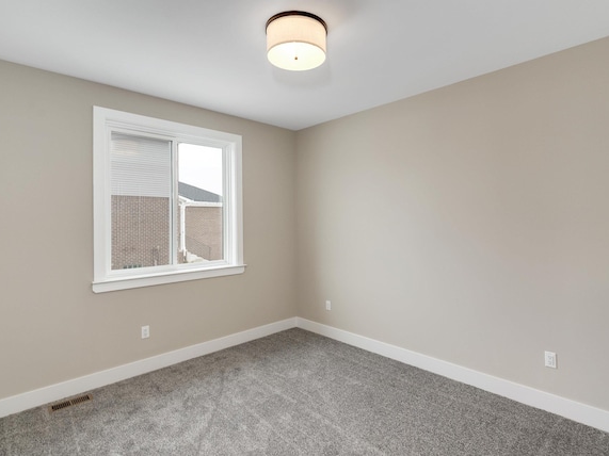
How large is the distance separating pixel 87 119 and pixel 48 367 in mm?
1950

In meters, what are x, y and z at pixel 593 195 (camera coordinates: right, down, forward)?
(1.91, -0.21, 2.19)

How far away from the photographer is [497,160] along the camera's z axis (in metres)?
2.62

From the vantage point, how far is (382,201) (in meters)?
3.43

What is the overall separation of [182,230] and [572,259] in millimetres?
3342

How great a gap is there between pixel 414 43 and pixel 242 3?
1.12m

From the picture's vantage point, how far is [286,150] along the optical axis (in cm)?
430

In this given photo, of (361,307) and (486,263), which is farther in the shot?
(361,307)

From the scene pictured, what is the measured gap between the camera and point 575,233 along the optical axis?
2259mm

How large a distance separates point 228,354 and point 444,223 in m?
2.47

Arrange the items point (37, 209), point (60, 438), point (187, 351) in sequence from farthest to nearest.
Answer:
point (187, 351) > point (37, 209) > point (60, 438)

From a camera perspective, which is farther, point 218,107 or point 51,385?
point 218,107

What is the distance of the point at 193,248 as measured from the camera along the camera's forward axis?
3.64m

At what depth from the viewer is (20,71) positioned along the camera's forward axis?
254cm

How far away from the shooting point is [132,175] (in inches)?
125

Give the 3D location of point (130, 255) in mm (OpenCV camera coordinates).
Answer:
(-1583, 249, 3156)

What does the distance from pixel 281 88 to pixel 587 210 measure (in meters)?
2.48

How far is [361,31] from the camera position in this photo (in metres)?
2.08

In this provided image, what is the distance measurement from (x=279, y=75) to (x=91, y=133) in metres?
1.62

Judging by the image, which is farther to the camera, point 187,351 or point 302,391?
point 187,351

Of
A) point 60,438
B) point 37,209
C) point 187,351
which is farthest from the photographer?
point 187,351

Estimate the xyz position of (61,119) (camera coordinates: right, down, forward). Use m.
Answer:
(-1.89, -0.84, 2.70)

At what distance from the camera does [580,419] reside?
2.22 m
